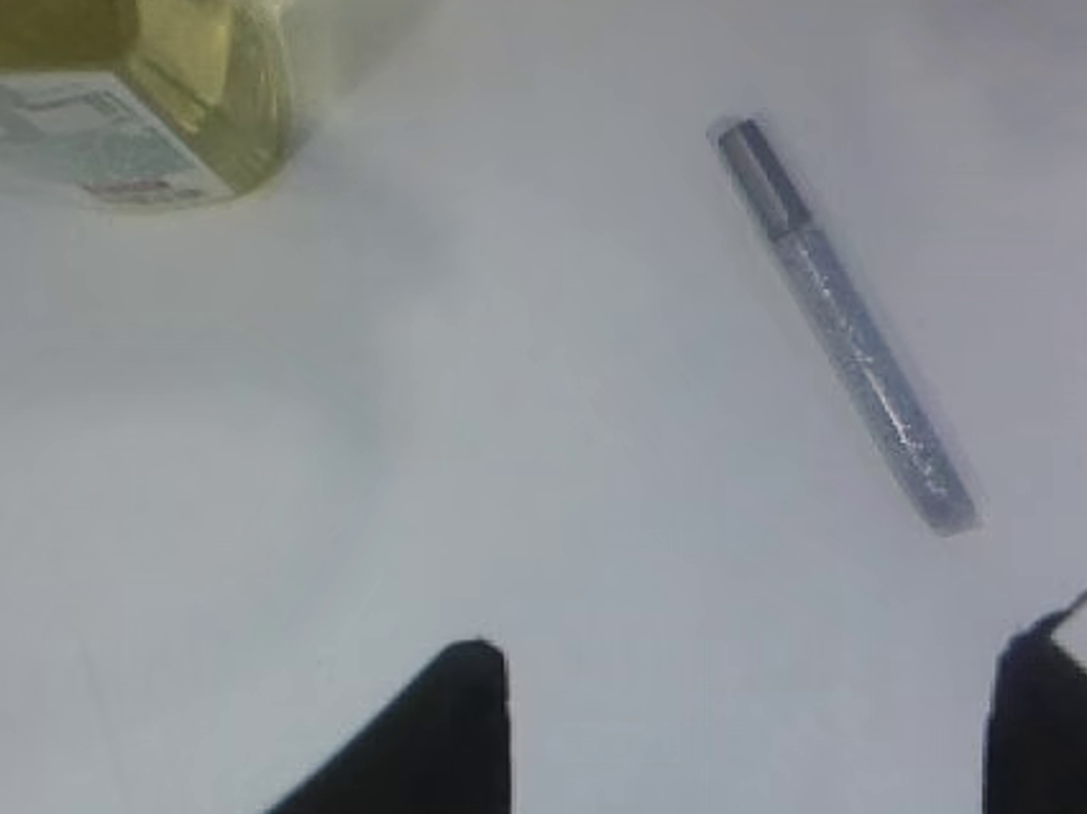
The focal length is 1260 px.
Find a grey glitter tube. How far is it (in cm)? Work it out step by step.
Pixel: (906, 436)
Edges: (732, 124), (958, 531)
Size in the image = sqrt((958 - 732)**2 + (531 - 124)**2) = 466 px
Actual size ~ 13.1 cm
Depth = focal length * actual size / size in the image = 1260 * 13.1 / 466 = 35.4 cm
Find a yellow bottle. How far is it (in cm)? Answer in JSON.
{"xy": [88, 39], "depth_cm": 21.2}
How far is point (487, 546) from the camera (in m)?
0.340
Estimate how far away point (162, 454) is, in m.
0.328
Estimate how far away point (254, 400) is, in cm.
33.2
